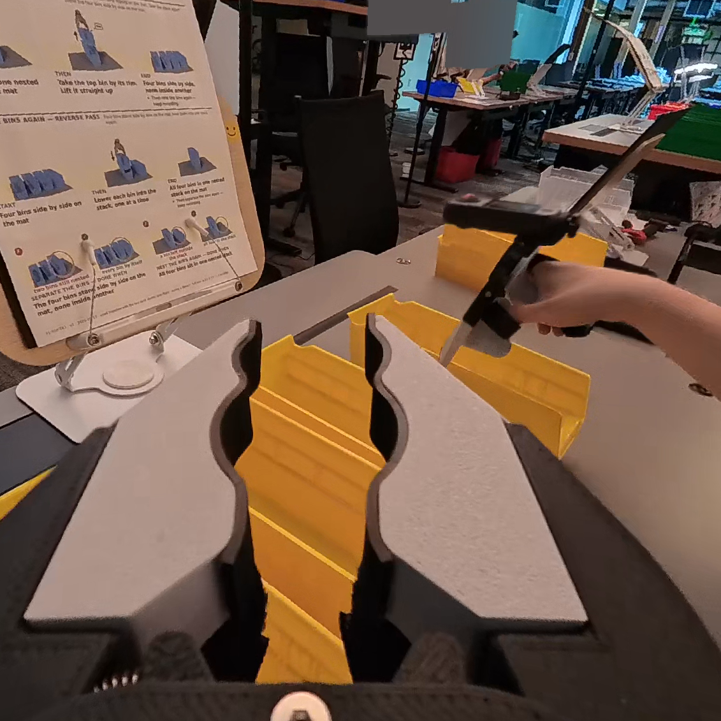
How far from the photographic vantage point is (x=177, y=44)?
0.531 metres

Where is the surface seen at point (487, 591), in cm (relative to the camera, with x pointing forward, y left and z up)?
(6.8, -1.6, -3.0)

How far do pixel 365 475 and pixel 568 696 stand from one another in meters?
0.383

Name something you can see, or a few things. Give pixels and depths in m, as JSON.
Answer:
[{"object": "grey table", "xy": [665, 485], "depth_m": 0.636}]

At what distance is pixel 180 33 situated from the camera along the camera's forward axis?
53.3cm

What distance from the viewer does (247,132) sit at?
7.208 ft

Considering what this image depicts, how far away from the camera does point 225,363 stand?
11.0 centimetres

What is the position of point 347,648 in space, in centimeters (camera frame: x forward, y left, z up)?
(35.4, 1.3, -20.0)

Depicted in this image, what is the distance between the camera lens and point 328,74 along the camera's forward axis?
10.440ft

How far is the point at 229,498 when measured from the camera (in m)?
0.078

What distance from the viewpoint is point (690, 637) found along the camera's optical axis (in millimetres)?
64

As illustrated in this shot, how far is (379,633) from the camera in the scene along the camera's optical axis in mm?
349
